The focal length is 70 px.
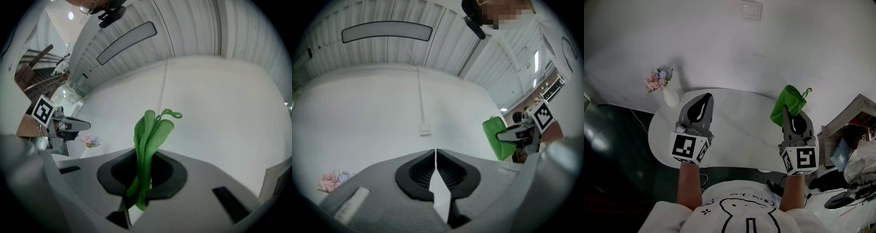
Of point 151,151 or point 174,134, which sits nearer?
point 151,151

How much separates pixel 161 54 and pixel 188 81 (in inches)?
33.77

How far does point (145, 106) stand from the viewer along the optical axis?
2.281 ft

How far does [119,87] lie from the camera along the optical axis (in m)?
1.238

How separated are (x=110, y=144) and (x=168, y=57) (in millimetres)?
1643

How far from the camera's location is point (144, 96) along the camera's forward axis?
782mm

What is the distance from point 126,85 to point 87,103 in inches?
74.46

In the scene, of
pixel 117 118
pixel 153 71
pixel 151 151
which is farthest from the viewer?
pixel 153 71

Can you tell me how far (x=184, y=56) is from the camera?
86.4 cm

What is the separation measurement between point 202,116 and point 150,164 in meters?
0.526

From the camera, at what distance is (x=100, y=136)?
80.1 centimetres

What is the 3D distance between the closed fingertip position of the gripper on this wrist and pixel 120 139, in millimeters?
609

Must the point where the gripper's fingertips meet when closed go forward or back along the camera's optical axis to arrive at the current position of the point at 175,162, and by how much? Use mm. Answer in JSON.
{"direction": "back", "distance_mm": 45}

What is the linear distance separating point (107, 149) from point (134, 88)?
87.3 cm

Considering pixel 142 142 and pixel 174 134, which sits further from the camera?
pixel 174 134

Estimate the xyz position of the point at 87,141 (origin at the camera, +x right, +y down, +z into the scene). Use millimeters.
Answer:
(-486, 230, 461)

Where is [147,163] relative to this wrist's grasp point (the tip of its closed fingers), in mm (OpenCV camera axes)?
(11, 15, -22)

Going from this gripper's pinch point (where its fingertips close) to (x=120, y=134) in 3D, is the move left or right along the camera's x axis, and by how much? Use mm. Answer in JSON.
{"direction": "left", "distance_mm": 234}

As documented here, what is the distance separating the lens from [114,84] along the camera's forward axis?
147.1 centimetres

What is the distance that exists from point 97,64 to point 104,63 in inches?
31.10

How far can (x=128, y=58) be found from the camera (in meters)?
1.230

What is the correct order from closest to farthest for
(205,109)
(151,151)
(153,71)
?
(151,151) < (205,109) < (153,71)

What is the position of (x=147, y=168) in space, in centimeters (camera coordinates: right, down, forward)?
(0.3, 7.7, 8.2)

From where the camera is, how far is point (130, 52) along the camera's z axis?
1100 millimetres

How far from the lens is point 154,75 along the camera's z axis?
2.963 feet

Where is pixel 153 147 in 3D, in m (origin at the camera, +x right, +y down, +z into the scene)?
(0.012, 0.046, 0.091)
